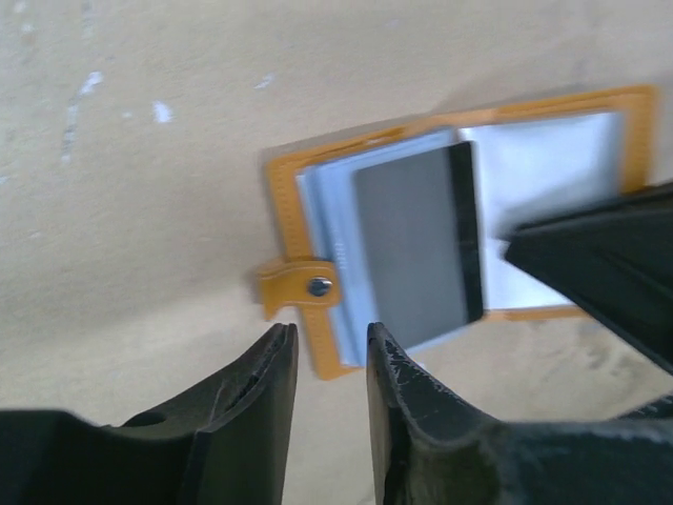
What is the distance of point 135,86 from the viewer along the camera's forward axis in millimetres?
149

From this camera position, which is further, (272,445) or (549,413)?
(549,413)

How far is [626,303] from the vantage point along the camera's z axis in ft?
0.54

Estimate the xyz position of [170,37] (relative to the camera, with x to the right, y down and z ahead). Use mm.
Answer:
(-53, -70, 148)

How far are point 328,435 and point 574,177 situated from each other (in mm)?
165

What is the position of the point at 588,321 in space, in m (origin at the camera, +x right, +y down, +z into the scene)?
(0.154, 0.042, 0.269)

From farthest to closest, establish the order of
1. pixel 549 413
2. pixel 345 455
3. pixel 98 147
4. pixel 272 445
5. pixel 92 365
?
pixel 549 413 → pixel 345 455 → pixel 92 365 → pixel 98 147 → pixel 272 445

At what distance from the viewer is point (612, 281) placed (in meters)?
0.16

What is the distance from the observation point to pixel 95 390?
174 millimetres

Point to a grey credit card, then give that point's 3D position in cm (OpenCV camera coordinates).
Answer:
[412, 247], at (3.3, -0.2, 19.5)

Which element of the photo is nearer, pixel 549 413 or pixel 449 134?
pixel 449 134

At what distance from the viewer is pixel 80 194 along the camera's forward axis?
0.500ft

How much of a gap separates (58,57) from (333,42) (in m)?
0.09

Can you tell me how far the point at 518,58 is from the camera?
0.20 m

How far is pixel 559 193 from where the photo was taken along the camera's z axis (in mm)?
191

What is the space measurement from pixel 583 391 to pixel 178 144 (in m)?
0.28

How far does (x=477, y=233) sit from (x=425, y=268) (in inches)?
1.17

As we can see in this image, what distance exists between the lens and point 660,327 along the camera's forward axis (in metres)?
0.16
